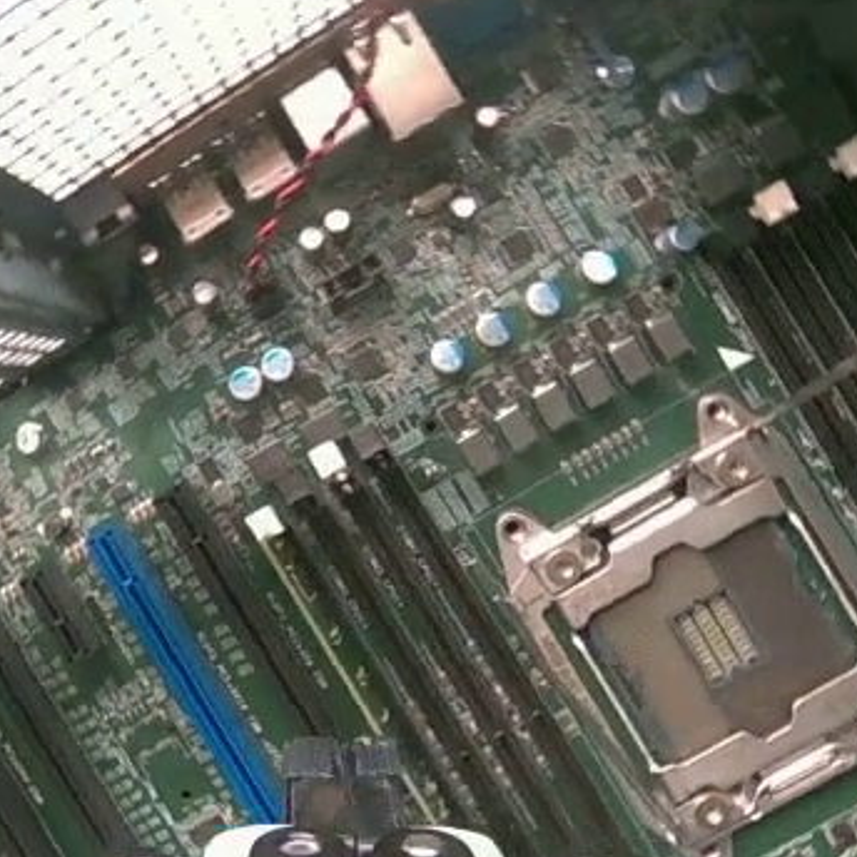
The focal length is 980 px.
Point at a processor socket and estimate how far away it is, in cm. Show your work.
Pixel: (711, 624)
Endpoints: (631, 491), (811, 789)
Size in pixels = sqrt((811 - 631)^2 + (789 - 491)^2) = 348 px
Actual size ≈ 8.4 cm
Distance = focal length * actual size / size in pixels = 980 * 8.4 / 348 = 23.7 cm
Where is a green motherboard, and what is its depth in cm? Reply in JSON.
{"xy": [307, 449], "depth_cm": 24.5}
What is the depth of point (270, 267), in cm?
24.4
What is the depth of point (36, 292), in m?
0.20
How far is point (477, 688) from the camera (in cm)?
23.8
